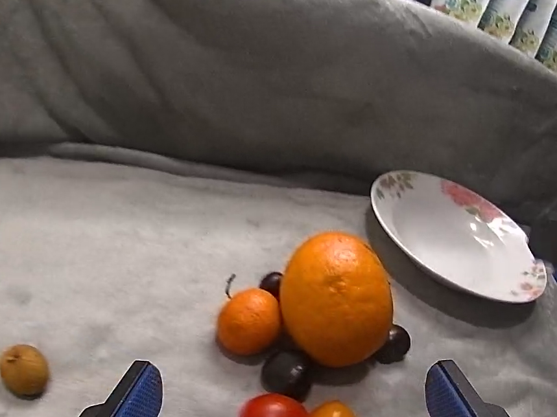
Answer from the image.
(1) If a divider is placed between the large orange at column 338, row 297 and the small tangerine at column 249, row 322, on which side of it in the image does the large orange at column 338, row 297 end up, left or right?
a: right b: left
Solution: a
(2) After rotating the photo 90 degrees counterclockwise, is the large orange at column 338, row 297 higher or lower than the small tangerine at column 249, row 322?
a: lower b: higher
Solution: b
